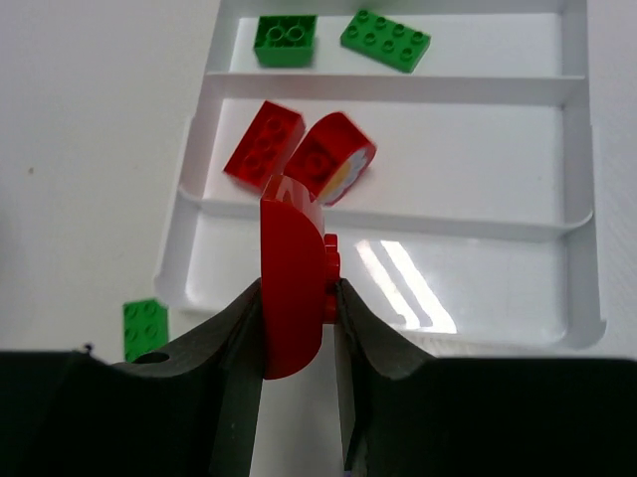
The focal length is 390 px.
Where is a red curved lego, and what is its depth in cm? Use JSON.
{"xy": [300, 260], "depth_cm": 11.7}
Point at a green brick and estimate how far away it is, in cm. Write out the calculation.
Location: (396, 45)
Edges: (349, 25), (421, 55)
Size in pixels = sqrt((421 - 349)^2 + (55 - 25)^2) = 78 px
True size: about 6.3 cm
Distance from the camera = focal length * true size / size in pixels = 390 * 6.3 / 78 = 31.5 cm
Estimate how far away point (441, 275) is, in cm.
26.5
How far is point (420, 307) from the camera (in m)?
0.26
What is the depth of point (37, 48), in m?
0.38
